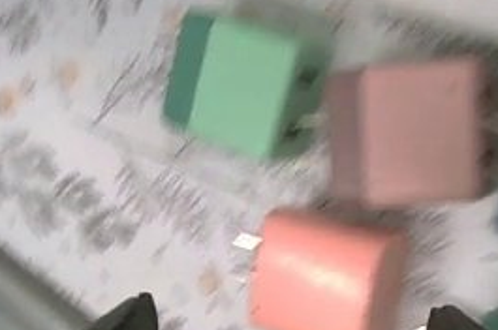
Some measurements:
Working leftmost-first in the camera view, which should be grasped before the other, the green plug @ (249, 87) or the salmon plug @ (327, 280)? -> The green plug.
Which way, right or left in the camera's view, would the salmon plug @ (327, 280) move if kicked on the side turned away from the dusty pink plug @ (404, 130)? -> Right.
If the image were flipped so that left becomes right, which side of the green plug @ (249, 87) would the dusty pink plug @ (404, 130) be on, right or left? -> Left.
